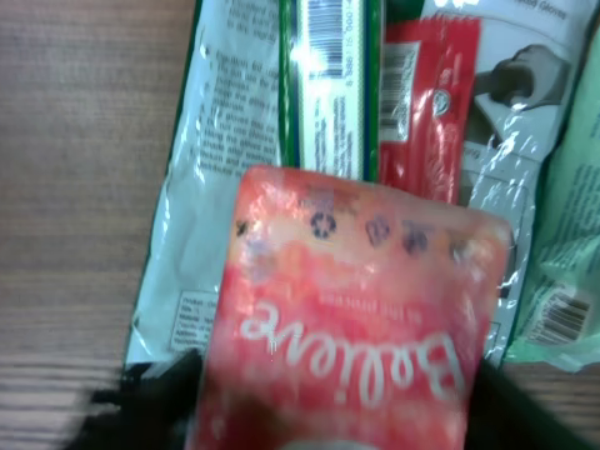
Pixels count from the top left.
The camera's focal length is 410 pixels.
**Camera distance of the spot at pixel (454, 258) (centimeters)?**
Roughly 7.1 cm from the viewpoint.

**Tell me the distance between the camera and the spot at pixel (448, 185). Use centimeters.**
Close to 12.7 cm.

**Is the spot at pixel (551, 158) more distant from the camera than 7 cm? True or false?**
True.

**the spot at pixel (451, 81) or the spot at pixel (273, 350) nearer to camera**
The spot at pixel (273, 350), by the look of it.

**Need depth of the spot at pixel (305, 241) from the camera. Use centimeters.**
I'd estimate 7.2 cm.

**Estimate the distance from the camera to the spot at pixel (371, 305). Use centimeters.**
I'd estimate 6.9 cm.

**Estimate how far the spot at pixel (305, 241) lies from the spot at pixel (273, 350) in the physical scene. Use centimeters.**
~1.9 cm

